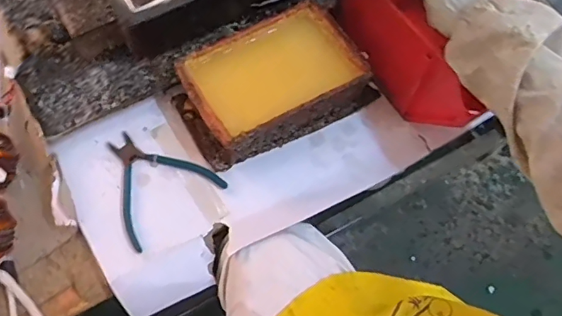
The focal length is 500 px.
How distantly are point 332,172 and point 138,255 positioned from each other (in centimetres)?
24.4

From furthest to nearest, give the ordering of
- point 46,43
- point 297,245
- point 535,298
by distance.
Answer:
point 535,298, point 46,43, point 297,245

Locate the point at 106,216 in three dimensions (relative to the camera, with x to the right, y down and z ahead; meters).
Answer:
(-0.201, 0.067, 0.551)

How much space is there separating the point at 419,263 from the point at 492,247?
207 millimetres

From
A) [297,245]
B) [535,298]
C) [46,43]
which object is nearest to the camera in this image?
[297,245]

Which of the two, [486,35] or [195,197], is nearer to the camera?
[486,35]

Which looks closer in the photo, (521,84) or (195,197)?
(521,84)

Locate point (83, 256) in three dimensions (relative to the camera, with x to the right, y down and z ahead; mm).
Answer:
(-230, 114, 553)

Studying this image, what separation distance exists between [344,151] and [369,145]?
0.03 meters

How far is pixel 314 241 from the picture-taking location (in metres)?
0.57

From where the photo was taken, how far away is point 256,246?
524 millimetres

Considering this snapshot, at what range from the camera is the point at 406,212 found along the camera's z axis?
1417mm

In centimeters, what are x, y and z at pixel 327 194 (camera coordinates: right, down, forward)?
(5.2, 4.3, 58.8)

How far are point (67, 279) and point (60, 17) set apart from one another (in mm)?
316

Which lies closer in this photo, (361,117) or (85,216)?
(85,216)

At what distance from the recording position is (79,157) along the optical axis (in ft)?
1.89

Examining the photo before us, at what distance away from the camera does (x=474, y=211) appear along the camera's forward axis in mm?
1462

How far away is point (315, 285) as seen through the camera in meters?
0.50

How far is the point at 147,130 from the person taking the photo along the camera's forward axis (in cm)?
60.5

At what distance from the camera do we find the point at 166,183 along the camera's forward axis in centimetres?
57.6

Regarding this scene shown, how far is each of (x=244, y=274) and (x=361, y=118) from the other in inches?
9.90

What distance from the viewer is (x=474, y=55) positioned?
1.680 ft

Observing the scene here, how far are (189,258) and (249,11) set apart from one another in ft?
1.06
